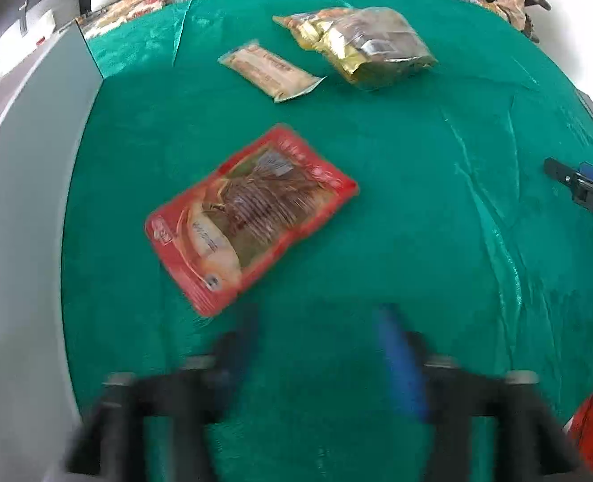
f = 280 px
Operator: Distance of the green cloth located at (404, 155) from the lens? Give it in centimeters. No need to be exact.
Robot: 18
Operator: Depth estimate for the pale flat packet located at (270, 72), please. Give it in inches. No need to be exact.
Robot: 8
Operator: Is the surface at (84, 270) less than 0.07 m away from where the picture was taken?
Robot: nope
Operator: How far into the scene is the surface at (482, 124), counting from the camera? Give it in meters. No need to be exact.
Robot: 0.19
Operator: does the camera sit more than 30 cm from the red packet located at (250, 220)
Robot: nope
